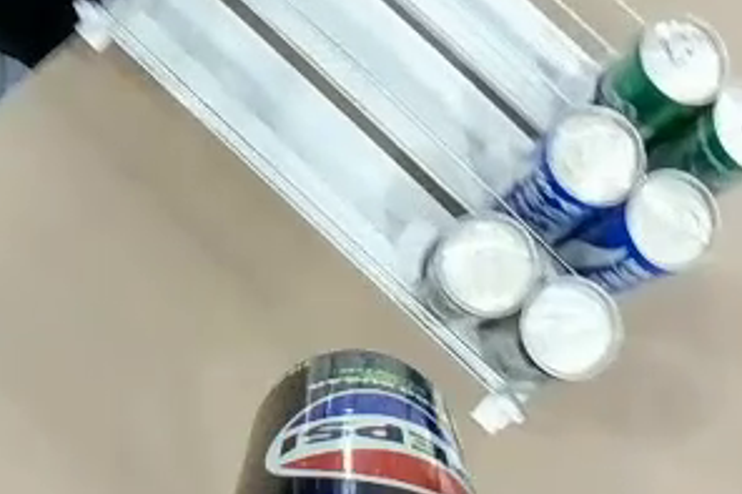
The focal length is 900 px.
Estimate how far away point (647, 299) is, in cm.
57.8
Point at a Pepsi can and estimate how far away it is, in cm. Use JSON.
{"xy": [587, 169], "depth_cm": 44.0}
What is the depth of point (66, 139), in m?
0.564
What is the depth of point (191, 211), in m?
0.563
